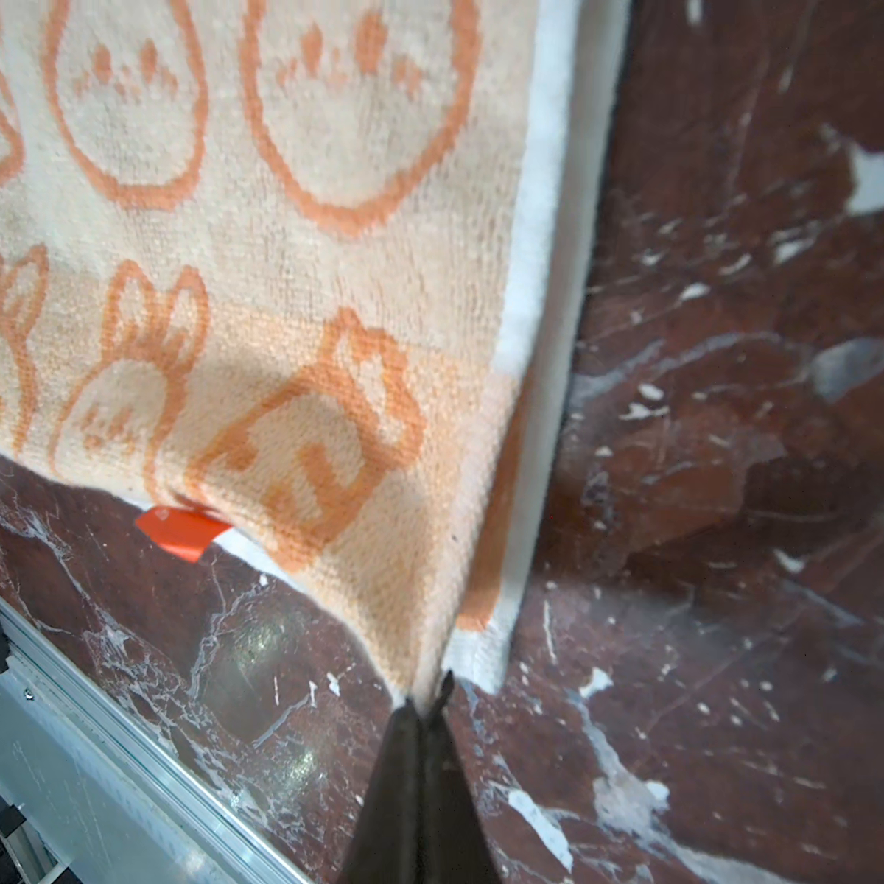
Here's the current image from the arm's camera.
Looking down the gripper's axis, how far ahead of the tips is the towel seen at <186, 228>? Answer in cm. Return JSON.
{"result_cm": 6.0}
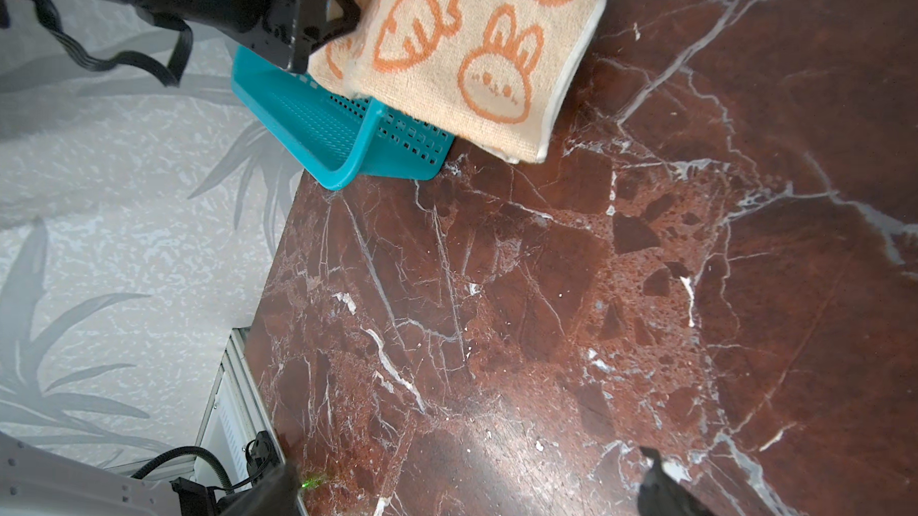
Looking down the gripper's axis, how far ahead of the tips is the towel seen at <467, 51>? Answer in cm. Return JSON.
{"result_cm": 18.8}
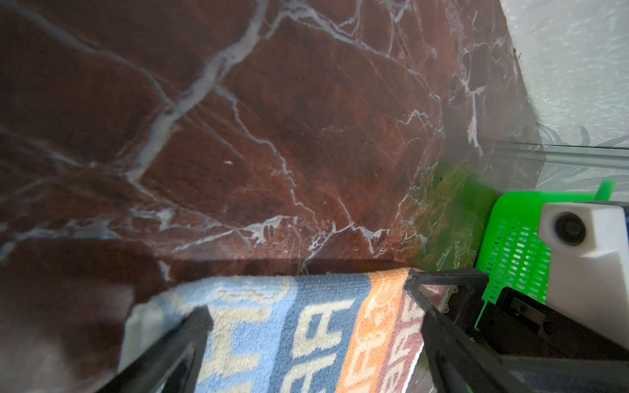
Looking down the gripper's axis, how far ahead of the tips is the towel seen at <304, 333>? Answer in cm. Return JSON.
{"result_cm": 2.0}
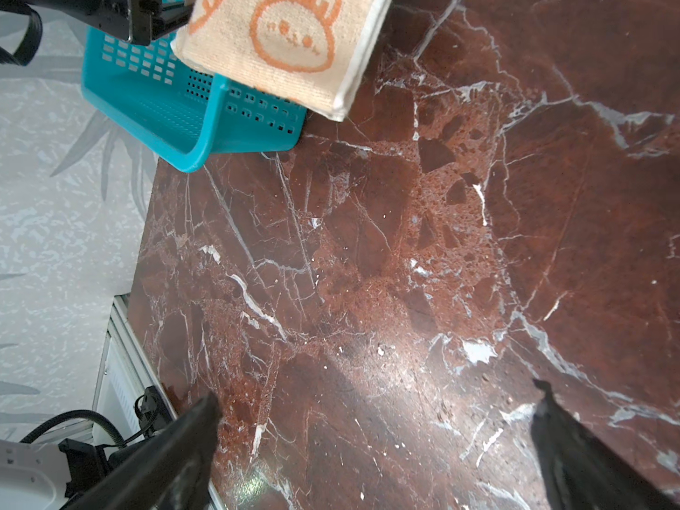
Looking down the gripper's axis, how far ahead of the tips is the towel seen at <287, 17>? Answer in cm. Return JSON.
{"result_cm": 18.4}
